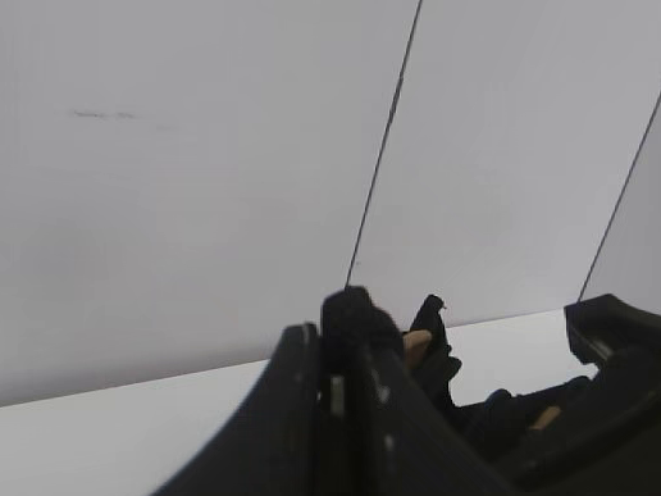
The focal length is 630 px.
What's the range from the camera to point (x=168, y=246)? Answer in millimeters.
505 mm
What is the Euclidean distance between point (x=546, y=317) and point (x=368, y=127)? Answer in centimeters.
40.4 cm
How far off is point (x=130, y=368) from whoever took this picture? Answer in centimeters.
54.5 cm
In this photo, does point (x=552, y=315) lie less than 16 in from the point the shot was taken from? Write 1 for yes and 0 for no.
0
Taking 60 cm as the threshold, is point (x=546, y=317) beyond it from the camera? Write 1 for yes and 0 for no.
1
